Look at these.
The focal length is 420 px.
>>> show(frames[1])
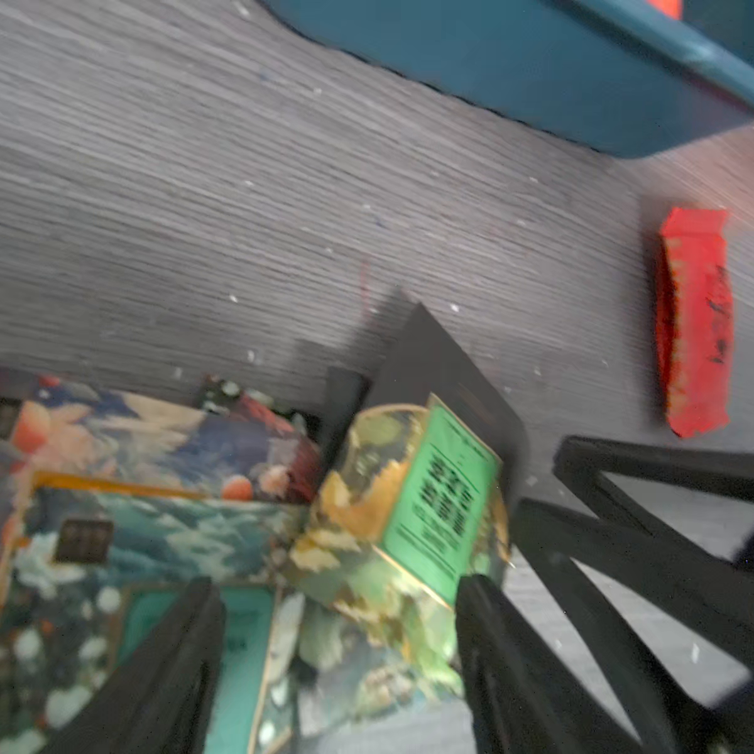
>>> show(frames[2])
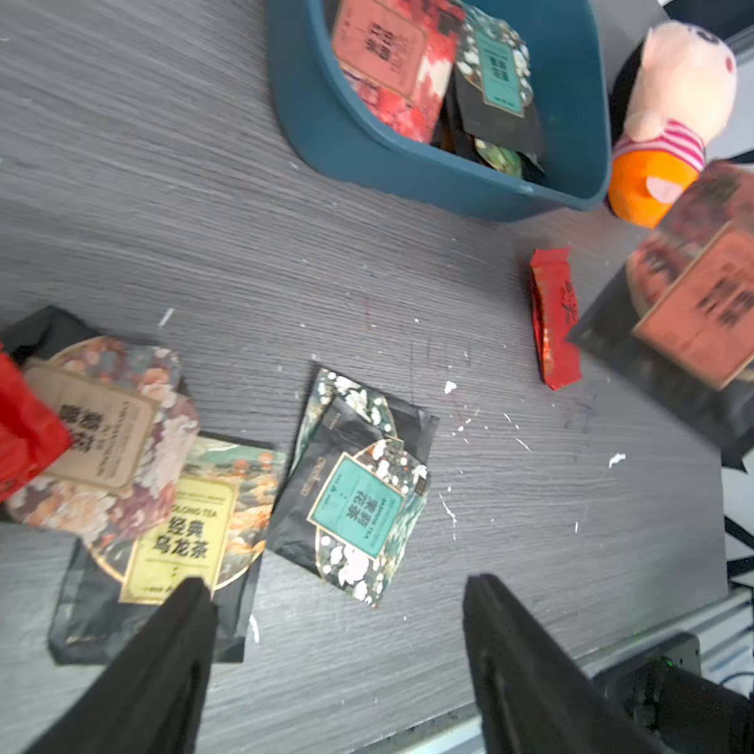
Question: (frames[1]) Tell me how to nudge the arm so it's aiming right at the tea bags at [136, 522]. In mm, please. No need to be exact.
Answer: left: 42 / up: 19

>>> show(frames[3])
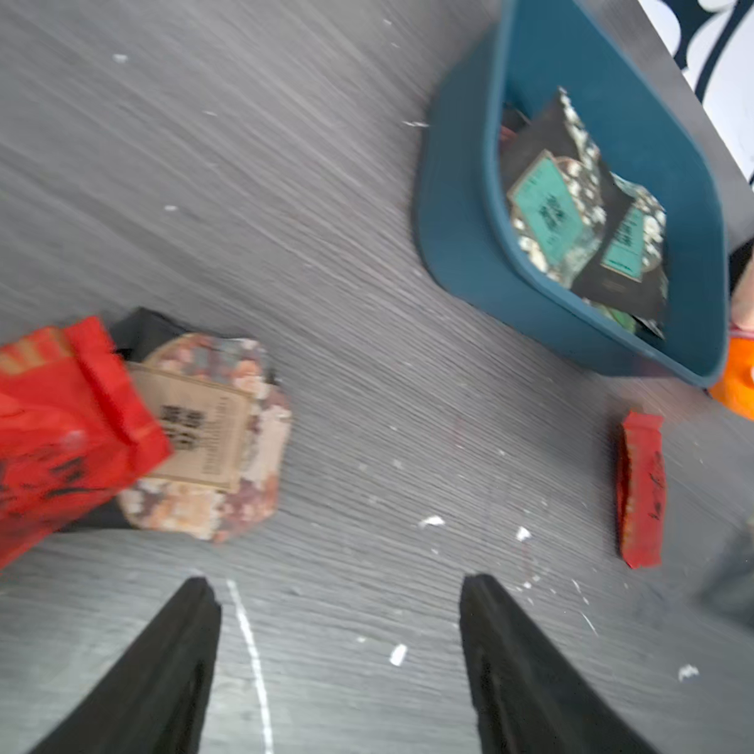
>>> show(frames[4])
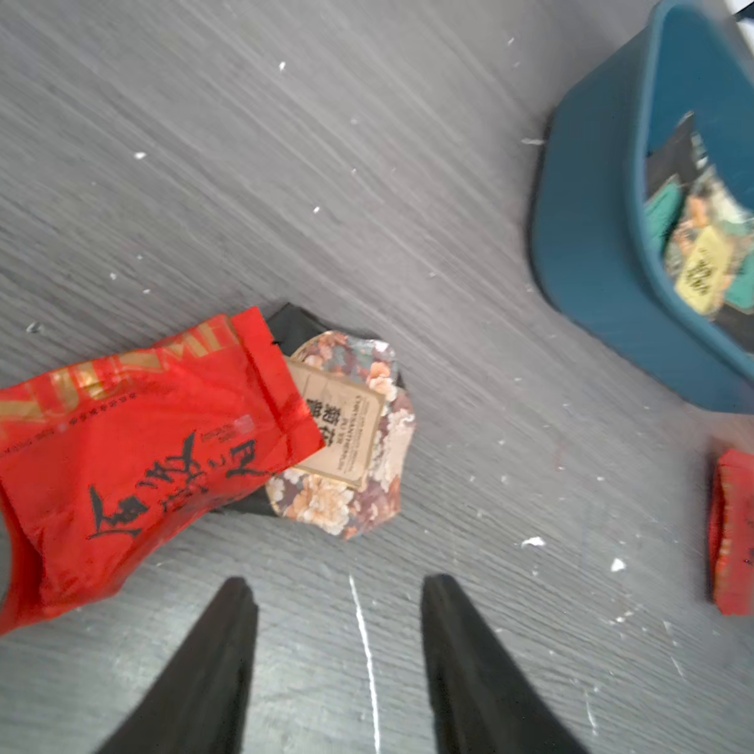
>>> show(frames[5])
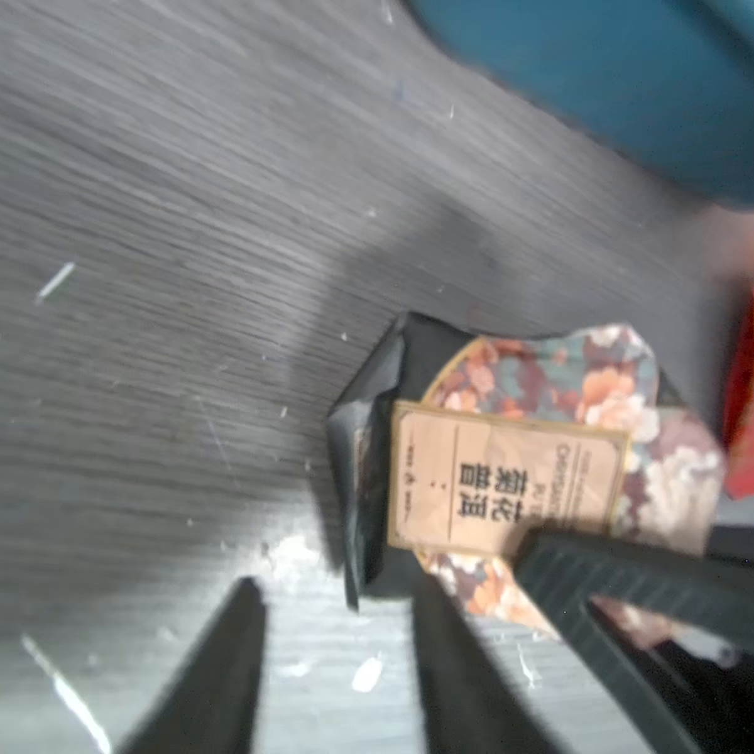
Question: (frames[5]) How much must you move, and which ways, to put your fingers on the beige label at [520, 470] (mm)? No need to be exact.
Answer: right: 43 / up: 25 / forward: 13

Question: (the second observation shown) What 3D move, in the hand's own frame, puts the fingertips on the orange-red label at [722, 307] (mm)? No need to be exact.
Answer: right: 154 / up: 33 / forward: 94

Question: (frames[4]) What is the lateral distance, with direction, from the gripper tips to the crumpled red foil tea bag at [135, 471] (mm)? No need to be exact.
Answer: left: 52

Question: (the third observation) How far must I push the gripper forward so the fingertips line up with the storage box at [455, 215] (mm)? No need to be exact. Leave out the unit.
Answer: 144

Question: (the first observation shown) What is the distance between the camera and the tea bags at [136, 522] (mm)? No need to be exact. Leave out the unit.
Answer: 91

